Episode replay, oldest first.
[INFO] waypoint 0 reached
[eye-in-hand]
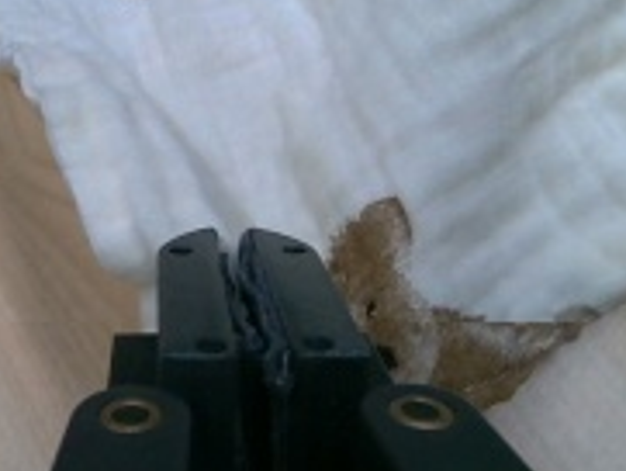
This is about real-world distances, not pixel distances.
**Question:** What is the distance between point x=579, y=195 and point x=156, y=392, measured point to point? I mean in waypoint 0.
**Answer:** 0.091 m.

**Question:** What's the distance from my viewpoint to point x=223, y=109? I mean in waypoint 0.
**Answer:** 0.142 m.

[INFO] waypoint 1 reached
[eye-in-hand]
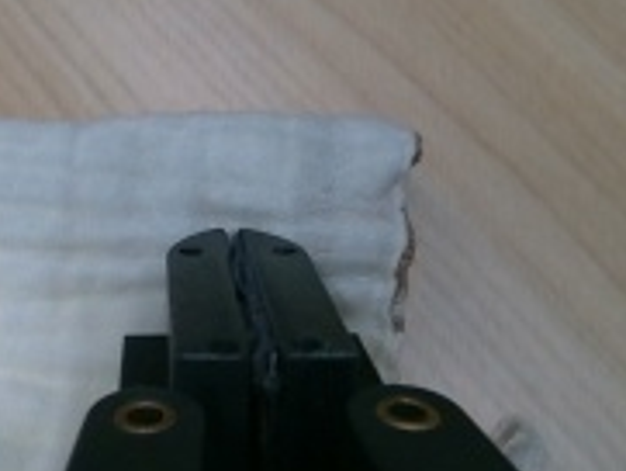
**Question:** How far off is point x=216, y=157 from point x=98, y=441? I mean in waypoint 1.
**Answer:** 0.051 m.

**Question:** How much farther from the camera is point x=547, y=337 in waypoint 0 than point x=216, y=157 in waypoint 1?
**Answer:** 0.022 m.

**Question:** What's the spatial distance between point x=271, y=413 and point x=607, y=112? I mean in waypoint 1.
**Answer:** 0.097 m.

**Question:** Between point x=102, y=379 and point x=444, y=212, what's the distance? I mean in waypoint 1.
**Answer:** 0.063 m.

